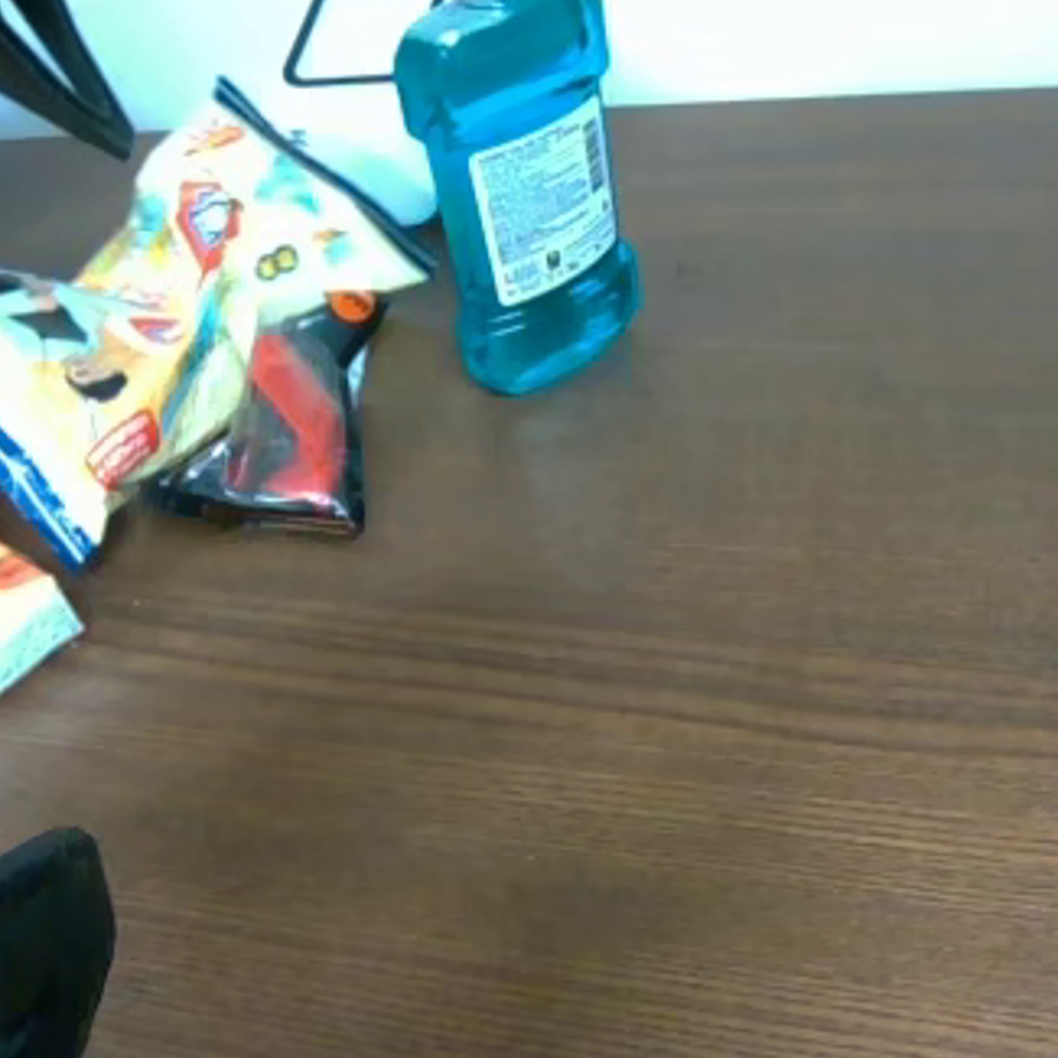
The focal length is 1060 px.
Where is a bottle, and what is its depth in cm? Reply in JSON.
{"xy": [506, 50], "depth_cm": 33.0}
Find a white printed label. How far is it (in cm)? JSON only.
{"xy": [542, 177], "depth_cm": 36.1}
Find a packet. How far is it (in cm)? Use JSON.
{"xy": [86, 372], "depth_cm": 36.0}
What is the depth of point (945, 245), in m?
0.449
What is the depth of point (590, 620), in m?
0.316
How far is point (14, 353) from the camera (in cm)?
35.1
